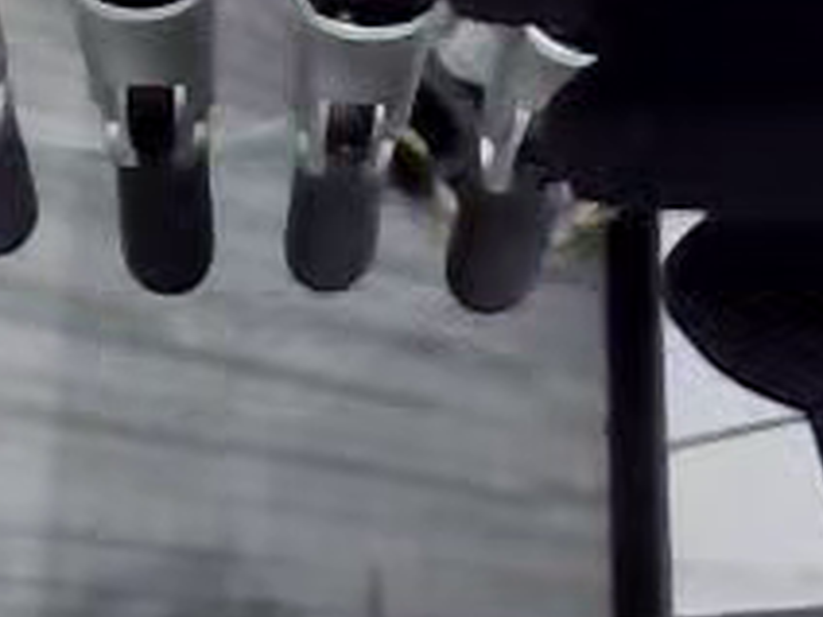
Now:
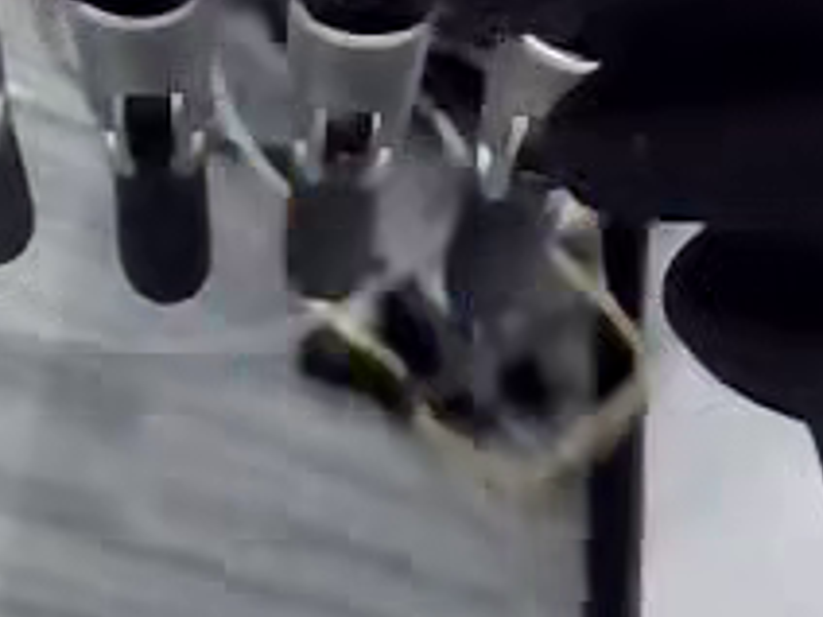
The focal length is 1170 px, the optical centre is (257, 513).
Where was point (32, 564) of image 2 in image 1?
[81, 376]
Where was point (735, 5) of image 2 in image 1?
on the gripper
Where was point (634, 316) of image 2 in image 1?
hidden
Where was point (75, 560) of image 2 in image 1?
[124, 366]
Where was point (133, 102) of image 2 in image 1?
on the gripper
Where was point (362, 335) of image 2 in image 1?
hidden
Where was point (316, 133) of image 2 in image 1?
on the gripper
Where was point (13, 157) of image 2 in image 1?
on the gripper
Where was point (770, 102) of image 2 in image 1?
on the gripper
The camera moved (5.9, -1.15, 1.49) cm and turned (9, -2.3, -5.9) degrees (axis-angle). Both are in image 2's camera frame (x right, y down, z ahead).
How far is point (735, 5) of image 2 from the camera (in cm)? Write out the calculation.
Same point in image 1: it moves with the camera, so can't triangulate
Estimated depth ≈ 5.4 cm
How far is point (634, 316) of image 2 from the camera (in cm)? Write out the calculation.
Same point in image 1: hidden, so can't triangulate
Estimated depth ≈ 93.7 cm
